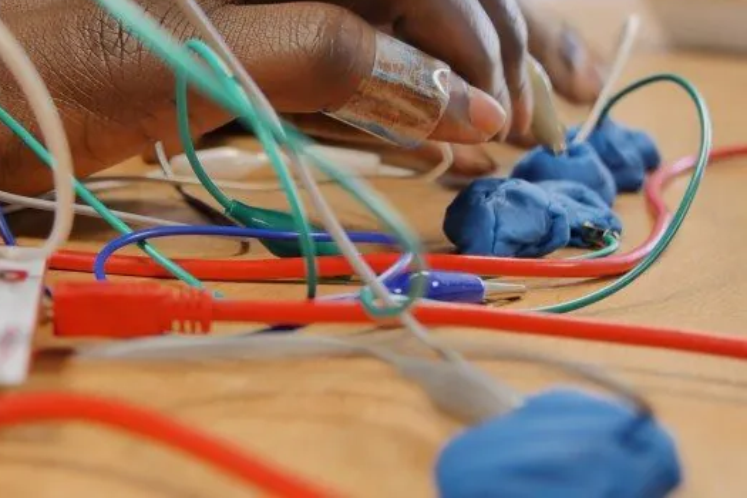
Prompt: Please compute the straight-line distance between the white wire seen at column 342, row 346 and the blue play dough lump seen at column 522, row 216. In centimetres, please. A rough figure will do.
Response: That's roughly 10 cm.

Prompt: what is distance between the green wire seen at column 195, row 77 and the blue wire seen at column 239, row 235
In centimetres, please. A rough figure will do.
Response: They're about 14 cm apart.

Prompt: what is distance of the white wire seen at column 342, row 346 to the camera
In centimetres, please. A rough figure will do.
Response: Around 37 cm.

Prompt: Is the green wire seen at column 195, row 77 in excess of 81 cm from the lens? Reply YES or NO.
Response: NO

